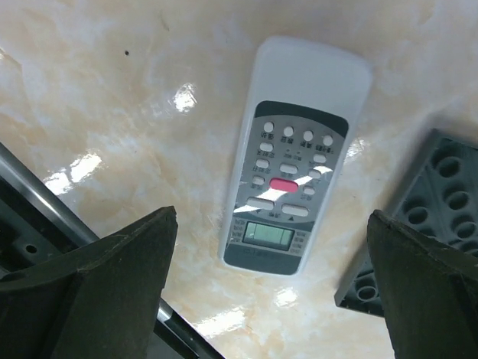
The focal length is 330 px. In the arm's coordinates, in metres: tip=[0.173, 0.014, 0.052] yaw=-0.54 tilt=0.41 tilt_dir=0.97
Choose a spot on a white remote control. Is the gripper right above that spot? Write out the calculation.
White remote control: pixel (311, 79)
Where the gripper would land: (267, 190)
Gap right in the image ≈ 0.020 m
Gap up in the image ≈ 0.055 m
Image right, in the arm's axes = (cos(yaw), sin(yaw)) = (cos(-0.54), sin(-0.54)) = (0.858, -0.514)
Image up, in the arm's axes = (-sin(yaw), cos(yaw)) = (0.514, 0.858)
Move = gap right × image right + gap up × image up = 0.020 × (0.858, -0.514) + 0.055 × (0.514, 0.858) = (0.045, 0.037) m
New position = tip + move = (0.173, 0.014) + (0.045, 0.037) = (0.218, 0.051) m
Distance to move = √(0.045² + 0.037²) = 0.058 m
Lined up (within 0.02 m)? 0.058 ≥ 0.02, so no
